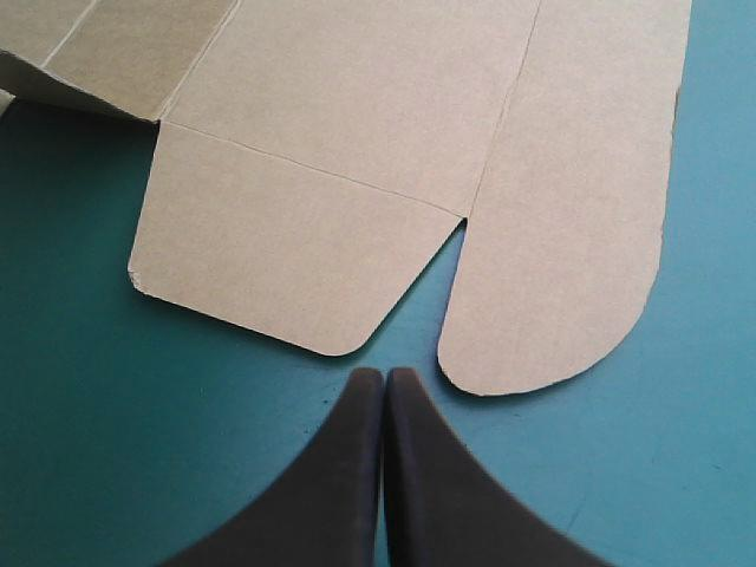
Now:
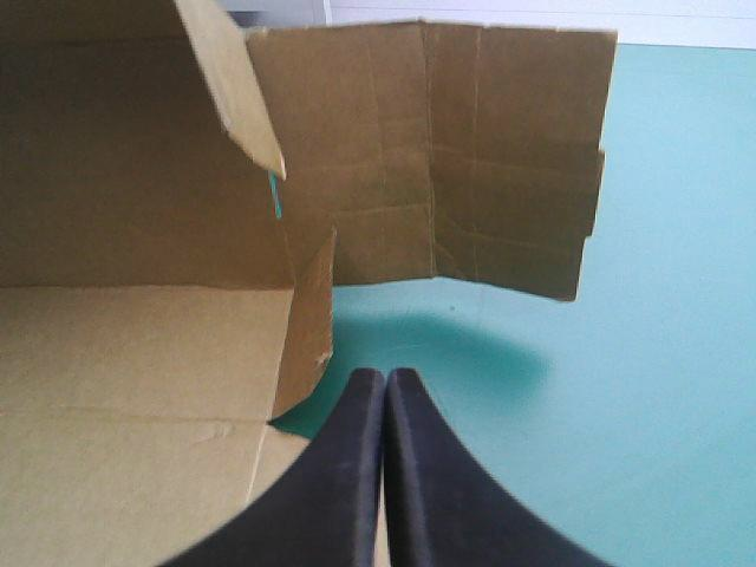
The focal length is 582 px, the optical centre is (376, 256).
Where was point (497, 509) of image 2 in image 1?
on the gripper
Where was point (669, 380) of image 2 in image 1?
out of view
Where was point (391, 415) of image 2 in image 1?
on the gripper
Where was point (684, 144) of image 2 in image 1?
out of view
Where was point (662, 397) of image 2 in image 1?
out of view
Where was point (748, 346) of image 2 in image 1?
out of view
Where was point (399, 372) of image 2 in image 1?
on the gripper
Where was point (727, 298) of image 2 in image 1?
out of view
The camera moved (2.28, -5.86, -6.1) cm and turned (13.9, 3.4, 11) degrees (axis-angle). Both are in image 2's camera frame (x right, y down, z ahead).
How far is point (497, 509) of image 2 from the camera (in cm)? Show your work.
Same point in image 1: it moves with the camera, so can't triangulate
Depth by eye ~ 7.2 cm
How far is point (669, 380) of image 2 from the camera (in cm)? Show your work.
Same point in image 1: out of view, so can't triangulate
Depth by eye ~ 38.4 cm
